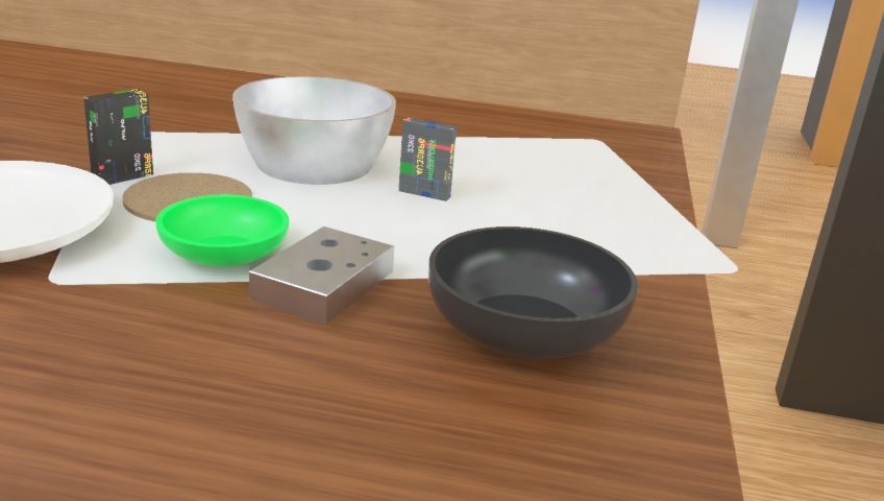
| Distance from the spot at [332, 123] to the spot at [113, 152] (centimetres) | 18.5 cm |
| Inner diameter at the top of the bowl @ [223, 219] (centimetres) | 8.5 cm |
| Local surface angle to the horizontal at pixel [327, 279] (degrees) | 0° |
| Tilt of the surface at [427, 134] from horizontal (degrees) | 90° |
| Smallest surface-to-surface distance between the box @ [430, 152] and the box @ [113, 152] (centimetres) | 21.6 cm |
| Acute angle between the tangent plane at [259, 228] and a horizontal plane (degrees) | 41° |
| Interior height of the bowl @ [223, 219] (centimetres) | 2.4 cm |
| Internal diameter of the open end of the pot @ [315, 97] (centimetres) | 14.0 cm |
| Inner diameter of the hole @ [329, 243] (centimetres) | 1.3 cm |
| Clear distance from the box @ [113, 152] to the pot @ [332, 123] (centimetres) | 7.2 cm |
